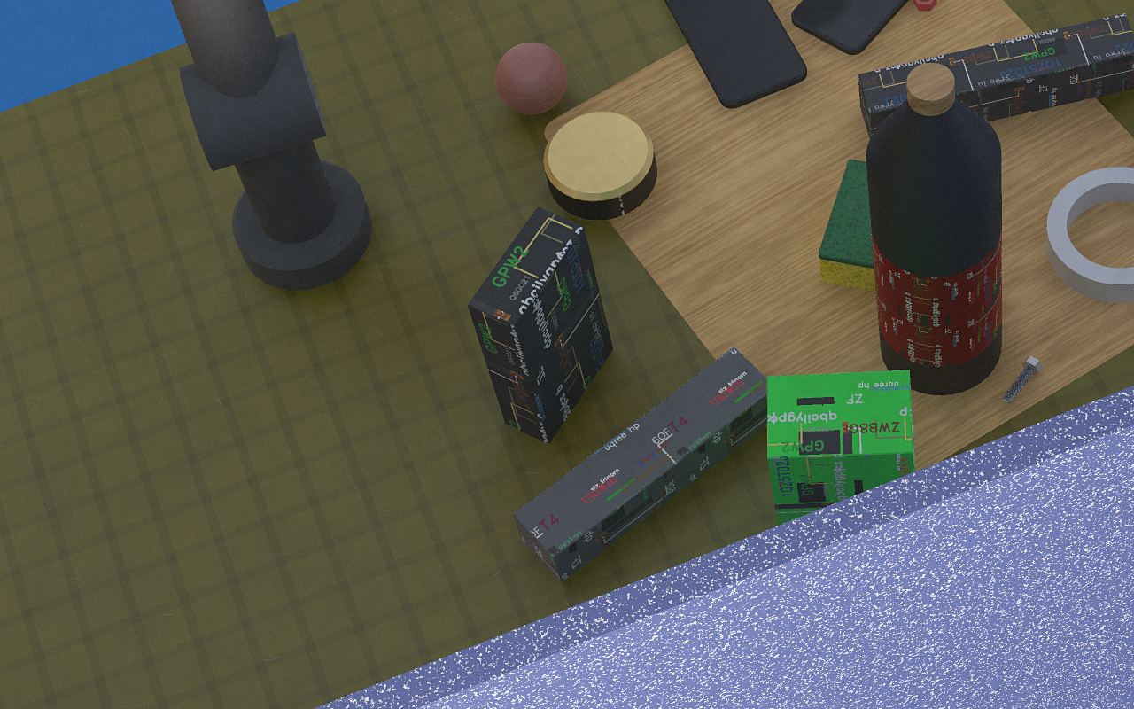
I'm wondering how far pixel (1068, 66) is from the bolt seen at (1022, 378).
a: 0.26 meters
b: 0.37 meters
a
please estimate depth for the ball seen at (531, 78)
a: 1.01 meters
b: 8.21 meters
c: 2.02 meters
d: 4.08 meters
c
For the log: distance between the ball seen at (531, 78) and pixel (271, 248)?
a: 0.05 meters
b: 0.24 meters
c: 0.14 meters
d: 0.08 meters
b
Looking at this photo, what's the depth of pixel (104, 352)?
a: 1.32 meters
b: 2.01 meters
b
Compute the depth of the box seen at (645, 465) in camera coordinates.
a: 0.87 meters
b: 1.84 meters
b
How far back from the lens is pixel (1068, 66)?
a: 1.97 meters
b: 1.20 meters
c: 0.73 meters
a
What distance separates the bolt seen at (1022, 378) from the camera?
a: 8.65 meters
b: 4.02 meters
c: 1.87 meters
c
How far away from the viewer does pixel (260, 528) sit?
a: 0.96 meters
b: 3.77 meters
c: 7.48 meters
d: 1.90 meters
d
